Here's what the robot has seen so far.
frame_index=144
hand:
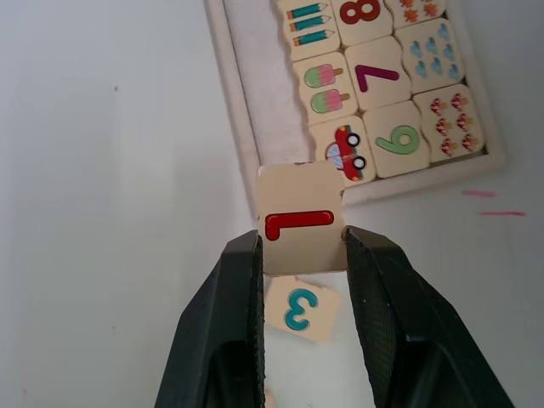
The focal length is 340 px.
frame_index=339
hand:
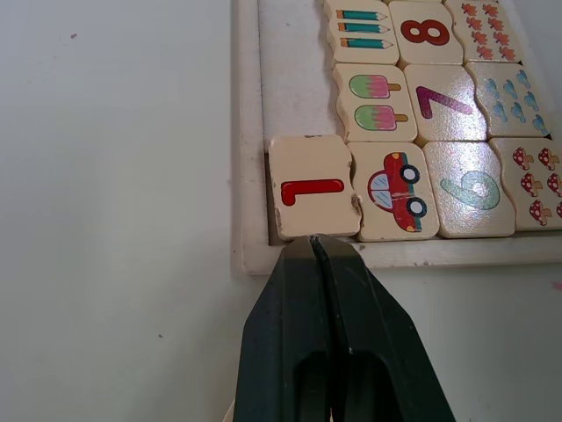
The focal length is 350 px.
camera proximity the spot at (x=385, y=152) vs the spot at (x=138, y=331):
spot at (x=138, y=331)
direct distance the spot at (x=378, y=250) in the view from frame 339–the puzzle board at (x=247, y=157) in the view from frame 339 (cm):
5.3
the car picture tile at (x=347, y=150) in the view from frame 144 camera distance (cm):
17.1
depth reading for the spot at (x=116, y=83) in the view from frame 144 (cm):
18.8
